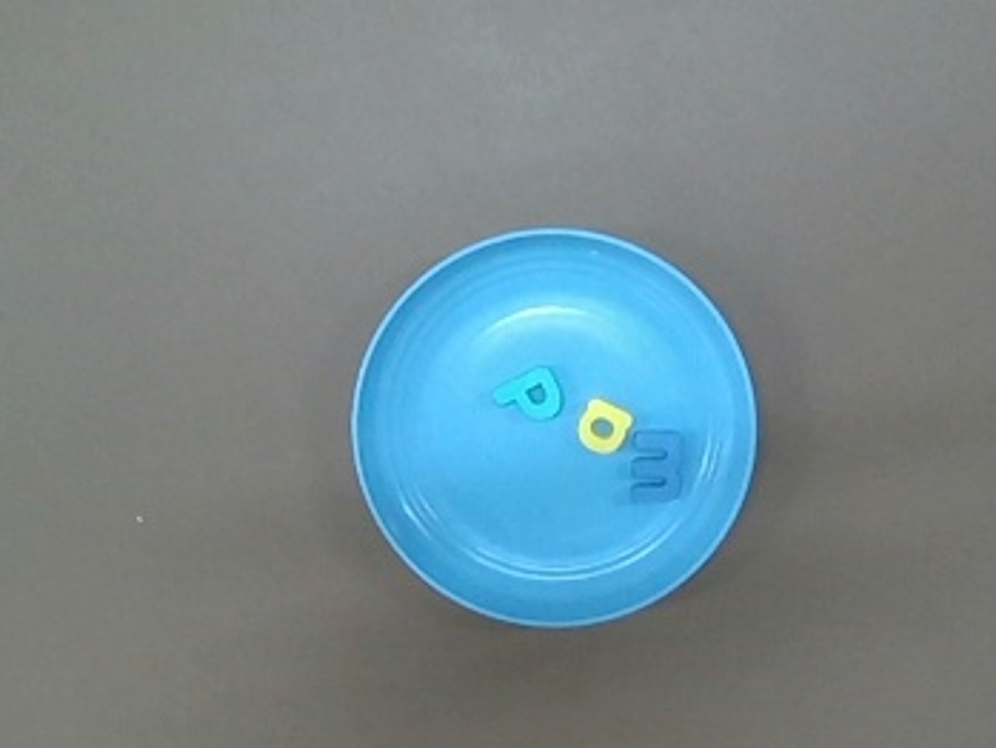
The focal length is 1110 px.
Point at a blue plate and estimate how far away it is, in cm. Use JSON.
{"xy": [552, 409], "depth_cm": 55.5}
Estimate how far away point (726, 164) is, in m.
0.546
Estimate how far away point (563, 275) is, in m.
0.547
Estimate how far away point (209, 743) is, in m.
0.590
